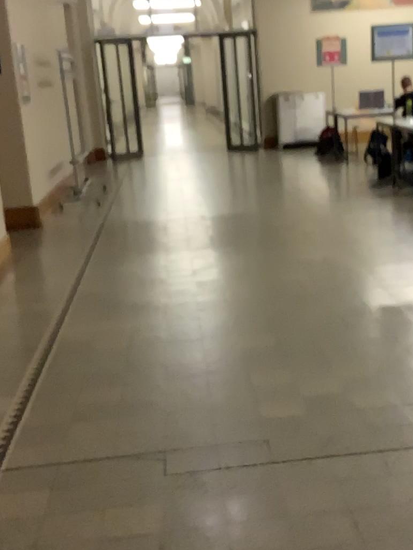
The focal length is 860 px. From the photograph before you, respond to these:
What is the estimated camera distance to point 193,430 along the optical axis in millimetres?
3443

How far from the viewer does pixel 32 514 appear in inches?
114

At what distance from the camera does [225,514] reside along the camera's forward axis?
109 inches

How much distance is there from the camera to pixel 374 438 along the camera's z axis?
3197 mm

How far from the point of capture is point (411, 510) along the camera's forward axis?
2663 millimetres

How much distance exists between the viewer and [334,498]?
9.17 feet

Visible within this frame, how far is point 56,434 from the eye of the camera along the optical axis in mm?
3530
